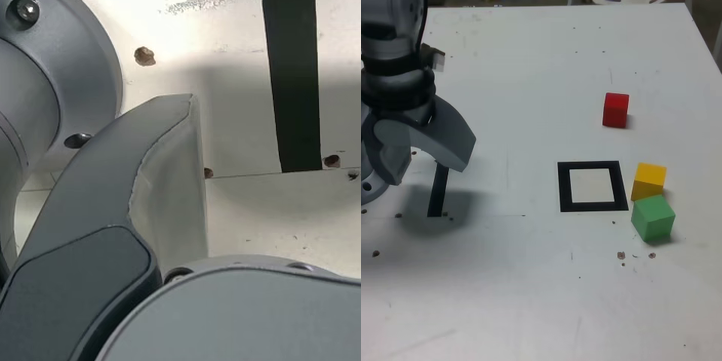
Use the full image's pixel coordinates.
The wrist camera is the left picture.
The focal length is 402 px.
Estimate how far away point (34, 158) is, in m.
0.16
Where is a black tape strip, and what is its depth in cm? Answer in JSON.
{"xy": [291, 42], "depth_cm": 16.4}
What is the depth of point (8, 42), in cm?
15.8
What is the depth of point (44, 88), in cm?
16.3
